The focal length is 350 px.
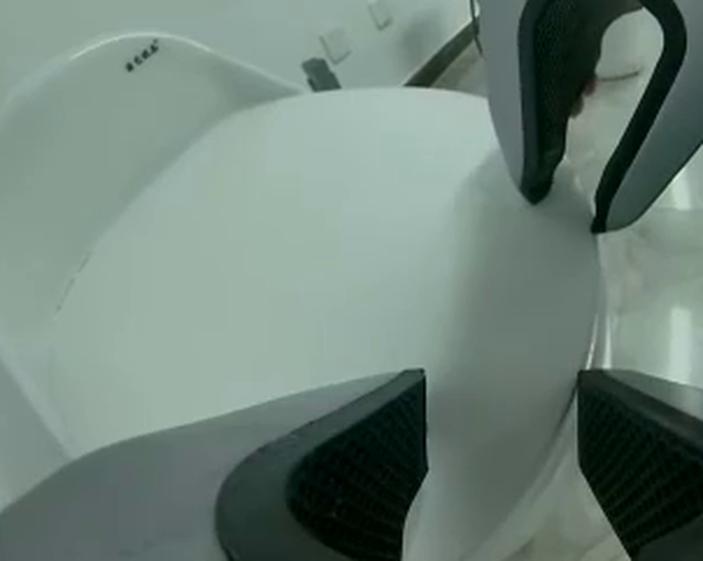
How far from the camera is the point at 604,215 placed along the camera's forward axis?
102mm

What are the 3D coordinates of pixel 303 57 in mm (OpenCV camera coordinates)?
(-167, -580, 871)

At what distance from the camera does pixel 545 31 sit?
93mm

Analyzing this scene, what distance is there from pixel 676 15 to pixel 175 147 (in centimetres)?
47.1

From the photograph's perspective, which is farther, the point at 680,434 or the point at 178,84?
the point at 178,84

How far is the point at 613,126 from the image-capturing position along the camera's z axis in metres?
0.661

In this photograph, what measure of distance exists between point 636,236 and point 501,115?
58.7 cm

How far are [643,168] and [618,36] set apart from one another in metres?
1.120

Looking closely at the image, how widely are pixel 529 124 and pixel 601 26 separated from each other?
62 mm

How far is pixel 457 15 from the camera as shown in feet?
4.192

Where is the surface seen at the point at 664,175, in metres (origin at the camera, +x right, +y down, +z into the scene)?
(0.097, -0.030, 0.077)

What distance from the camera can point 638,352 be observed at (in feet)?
1.356

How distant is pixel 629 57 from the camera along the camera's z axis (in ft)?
2.279

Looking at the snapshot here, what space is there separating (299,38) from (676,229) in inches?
40.05

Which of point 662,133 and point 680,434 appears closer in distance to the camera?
point 680,434

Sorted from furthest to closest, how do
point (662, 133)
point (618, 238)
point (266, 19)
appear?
point (266, 19) > point (618, 238) > point (662, 133)

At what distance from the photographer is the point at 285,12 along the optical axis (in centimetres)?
79.1

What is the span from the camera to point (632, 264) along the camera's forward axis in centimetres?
47.9

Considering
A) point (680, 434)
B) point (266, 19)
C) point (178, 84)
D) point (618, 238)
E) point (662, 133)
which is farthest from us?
point (266, 19)

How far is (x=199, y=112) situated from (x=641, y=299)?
0.694 meters

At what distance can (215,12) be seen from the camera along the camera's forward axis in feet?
2.260

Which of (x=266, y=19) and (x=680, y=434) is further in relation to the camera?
(x=266, y=19)

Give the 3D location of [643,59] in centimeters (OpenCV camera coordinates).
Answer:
(89.1, -70.6, 70.7)
